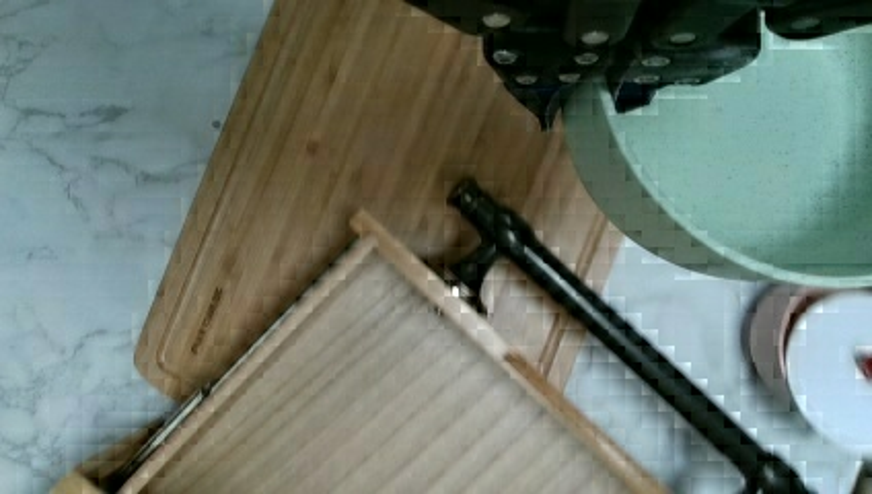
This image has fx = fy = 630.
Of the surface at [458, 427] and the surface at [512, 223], the surface at [458, 427] is lower.
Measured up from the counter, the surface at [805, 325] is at 61 mm.
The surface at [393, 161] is 17 mm above the counter.
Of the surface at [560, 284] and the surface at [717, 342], the surface at [560, 284] is higher.
